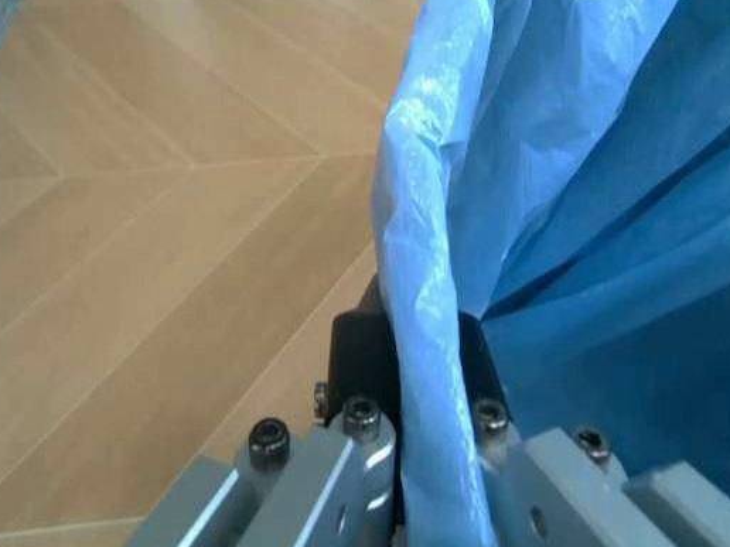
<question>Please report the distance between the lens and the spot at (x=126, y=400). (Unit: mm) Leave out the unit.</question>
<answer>505</answer>
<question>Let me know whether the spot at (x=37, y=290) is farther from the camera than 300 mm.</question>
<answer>Yes</answer>
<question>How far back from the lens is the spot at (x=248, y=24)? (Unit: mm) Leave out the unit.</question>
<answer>890</answer>
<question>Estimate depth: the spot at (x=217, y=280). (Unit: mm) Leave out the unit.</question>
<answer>595</answer>
